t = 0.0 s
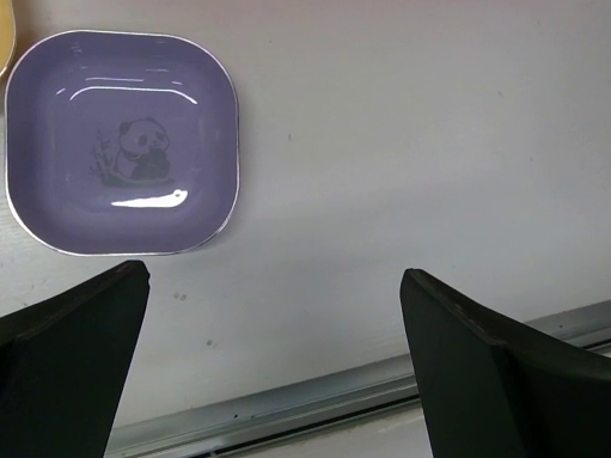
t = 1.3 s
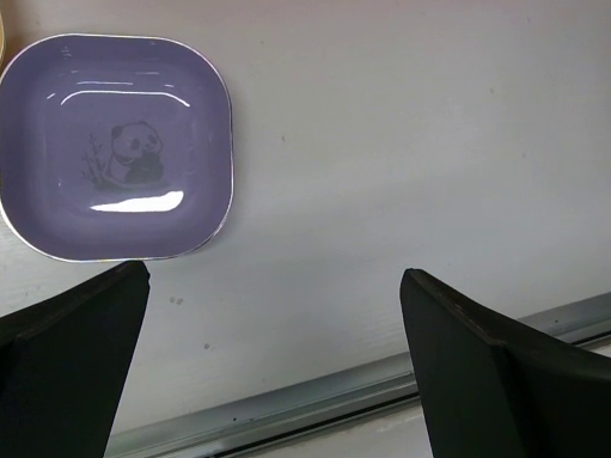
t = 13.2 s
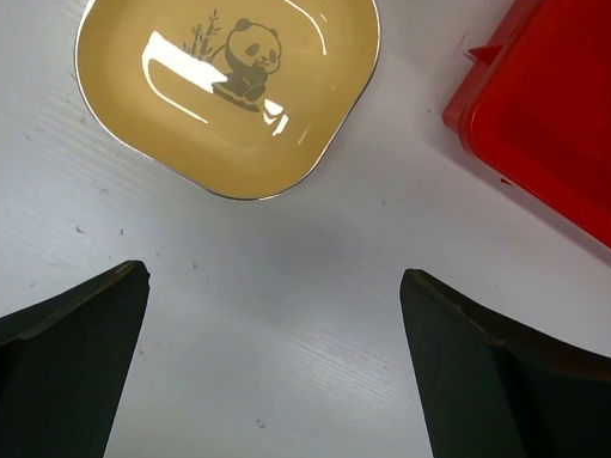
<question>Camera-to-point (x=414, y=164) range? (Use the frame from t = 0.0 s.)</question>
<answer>15.0 inches.</answer>
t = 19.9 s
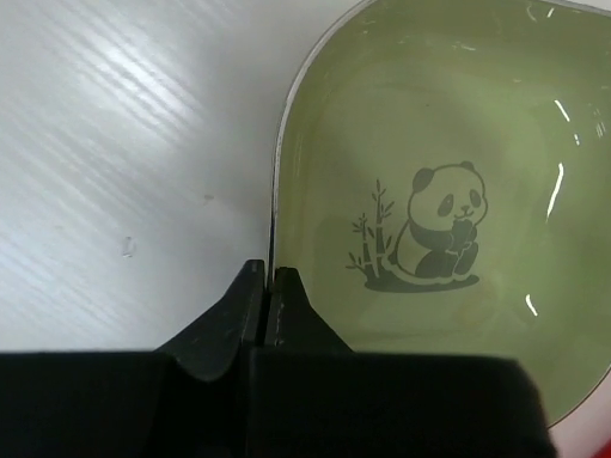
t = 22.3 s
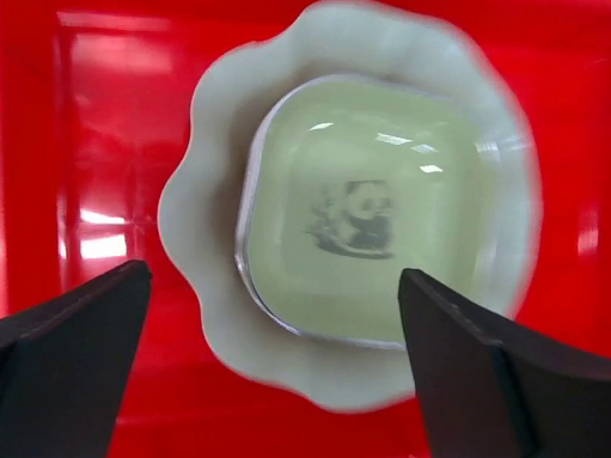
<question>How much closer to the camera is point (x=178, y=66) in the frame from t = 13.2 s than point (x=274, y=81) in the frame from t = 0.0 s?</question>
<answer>3.2 inches.</answer>
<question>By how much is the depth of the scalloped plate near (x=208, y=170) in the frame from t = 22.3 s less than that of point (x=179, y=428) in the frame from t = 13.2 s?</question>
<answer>3.8 inches.</answer>
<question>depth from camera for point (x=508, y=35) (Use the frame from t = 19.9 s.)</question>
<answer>6.3 inches.</answer>
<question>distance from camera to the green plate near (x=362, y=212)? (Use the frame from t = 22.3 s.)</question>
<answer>11.6 inches.</answer>
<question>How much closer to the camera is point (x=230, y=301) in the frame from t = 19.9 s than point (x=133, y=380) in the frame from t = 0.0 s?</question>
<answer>8.9 inches.</answer>
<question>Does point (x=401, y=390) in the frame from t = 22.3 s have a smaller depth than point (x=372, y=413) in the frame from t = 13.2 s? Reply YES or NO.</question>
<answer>YES.</answer>
